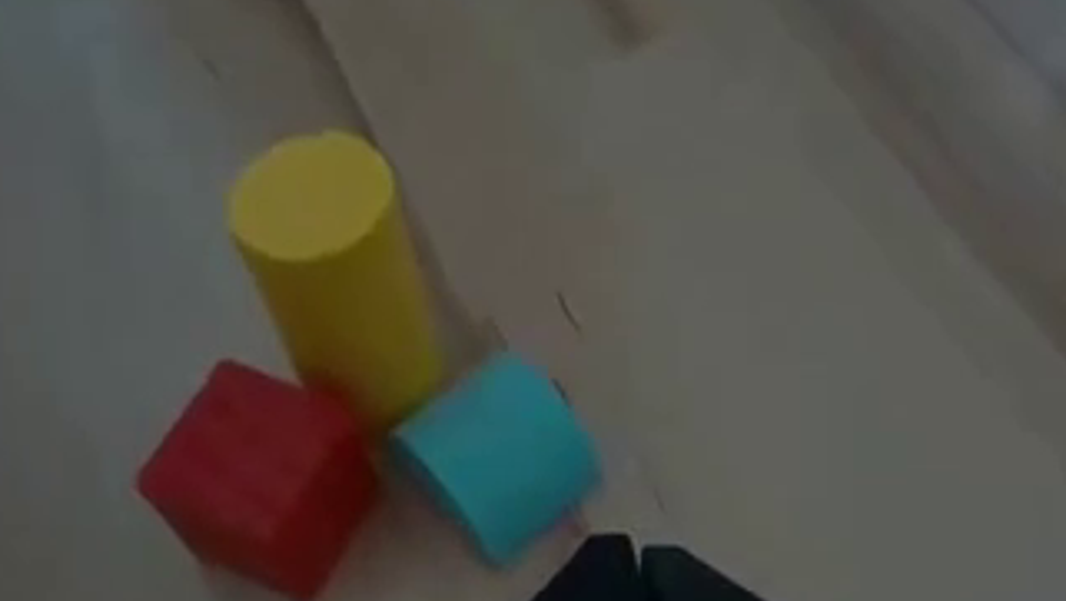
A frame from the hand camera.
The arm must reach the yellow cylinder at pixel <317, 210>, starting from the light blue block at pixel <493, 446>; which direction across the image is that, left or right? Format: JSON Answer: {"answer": "left"}
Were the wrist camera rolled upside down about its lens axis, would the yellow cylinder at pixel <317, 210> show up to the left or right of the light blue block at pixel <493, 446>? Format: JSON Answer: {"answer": "right"}
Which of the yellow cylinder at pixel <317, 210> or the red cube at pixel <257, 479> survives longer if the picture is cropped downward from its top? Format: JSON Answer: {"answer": "the red cube"}
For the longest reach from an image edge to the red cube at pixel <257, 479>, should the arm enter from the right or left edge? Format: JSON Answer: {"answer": "right"}
